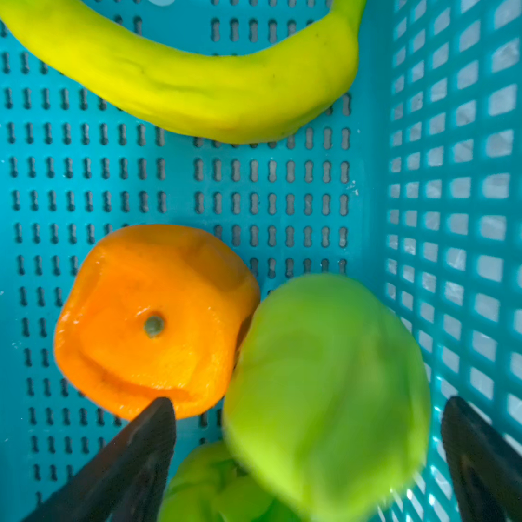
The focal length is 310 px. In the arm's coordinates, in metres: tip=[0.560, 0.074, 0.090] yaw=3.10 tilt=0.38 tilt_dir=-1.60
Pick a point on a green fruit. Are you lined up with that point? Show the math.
Green fruit: pixel (328, 389)
Where the gripper would land: (304, 413)
Offset right in the picture ~ 0.008 m
Offset up in the picture ~ 0.007 m
Picture right, in the arm's axes = (cos(yaw), sin(yaw)) = (cos(3.10), sin(3.10)) = (-0.999, 0.042)
Picture up, in the arm's axes = (-sin(yaw), cos(yaw)) = (-0.042, -0.999)
Move = offset right * picture right + offset up * picture up = 0.008 * (-0.999, 0.042) + 0.007 * (-0.042, -0.999) = (-0.008, -0.007) m
Target = tip + move = (0.560, 0.074) + (-0.008, -0.007) = (0.552, 0.067) m
Distance to move = sqrt((-0.008)**2 + (-0.007)**2) = 0.011 m
Lined up (within 0.02 m)? 0.011 < 0.02, so yes
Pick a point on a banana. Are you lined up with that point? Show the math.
Banana: pixel (229, 98)
Where the gripper would land: (304, 413)
Offset right in the picture ~ -0.027 m
Offset up in the picture ~ 0.096 m
Picture right, in the arm's axes = (cos(yaw), sin(yaw)) = (cos(3.10), sin(3.10)) = (-0.999, 0.042)
Picture up, in the arm's axes = (-sin(yaw), cos(yaw)) = (-0.042, -0.999)
Move = offset right * picture right + offset up * picture up = -0.027 * (-0.999, 0.042) + 0.096 * (-0.042, -0.999) = (0.023, -0.097) m
Target = tip + move = (0.560, 0.074) + (0.023, -0.097) = (0.583, -0.023) m
Distance to move = sqrt(0.023**2 + (-0.097)**2) = 0.100 m
Lined up (within 0.02 m)? 0.100 >= 0.02, so no
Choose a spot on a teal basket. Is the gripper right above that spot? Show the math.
Teal basket: pixel (496, 183)
Where the gripper would land: (304, 413)
Offset right in the picture ~ 0.052 m
Offset up in the picture ~ 0.063 m
Picture right, in the arm's axes = (cos(yaw), sin(yaw)) = (cos(3.10), sin(3.10)) = (-0.999, 0.042)
Picture up, in the arm's axes = (-sin(yaw), cos(yaw)) = (-0.042, -0.999)
Move = offset right * picture right + offset up * picture up = 0.052 * (-0.999, 0.042) + 0.063 * (-0.042, -0.999) = (-0.055, -0.061) m
Target = tip + move = (0.560, 0.074) + (-0.055, -0.061) = (0.505, 0.013) m
Distance to move = sqrt((-0.055)**2 + (-0.061)**2) = 0.082 m
Lined up (within 0.02 m)? 0.082 >= 0.02, so no
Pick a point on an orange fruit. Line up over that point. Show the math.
Orange fruit: pixel (161, 304)
Where the gripper would land: (304, 413)
Offset right in the picture ~ -0.050 m
Offset up in the picture ~ 0.026 m
Picture right, in the arm's axes = (cos(yaw), sin(yaw)) = (cos(3.10), sin(3.10)) = (-0.999, 0.042)
Picture up, in the arm's axes = (-sin(yaw), cos(yaw)) = (-0.042, -0.999)
Move = offset right * picture right + offset up * picture up = -0.050 * (-0.999, 0.042) + 0.026 * (-0.042, -0.999) = (0.049, -0.028) m
Target = tip + move = (0.560, 0.074) + (0.049, -0.028) = (0.609, 0.046) m
Distance to move = sqrt(0.049**2 + (-0.028)**2) = 0.056 m
Lined up already (within 0.02 m)? 0.056 >= 0.02, so no
